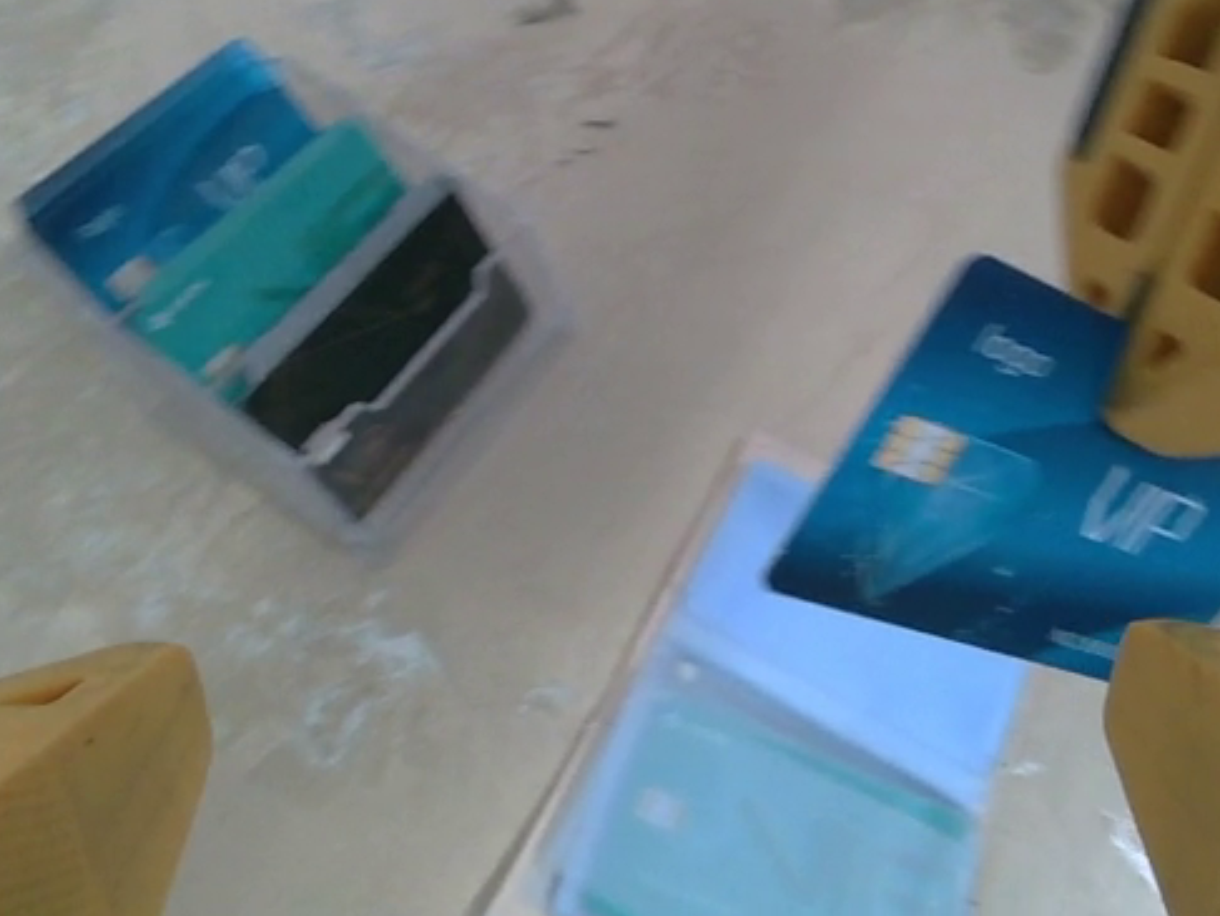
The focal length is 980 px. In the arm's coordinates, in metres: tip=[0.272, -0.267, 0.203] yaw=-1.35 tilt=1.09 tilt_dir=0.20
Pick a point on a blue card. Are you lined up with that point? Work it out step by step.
Blue card: at (985, 515)
Spot straight below the gripper: (607, 888)
Offset right in the picture ≈ 0.050 m
Offset up in the picture ≈ 0.031 m
Picture right, in the arm's axes = (cos(yaw), sin(yaw)) = (cos(-1.35), sin(-1.35)) = (0.219, -0.976)
Picture up, in the arm's axes = (-sin(yaw), cos(yaw)) = (0.976, 0.219)
Move = offset right * picture right + offset up * picture up = 0.050 * (0.219, -0.976) + 0.031 * (0.976, 0.219) = (0.041, -0.042) m
Goal = tip + move = (0.272, -0.267) + (0.041, -0.042) = (0.313, -0.309) m
Length of the move = sqrt(0.041^2 + (-0.042)^2) = 0.059 m
Lined up (within 0.02 m)? 0.059 >= 0.02, so no
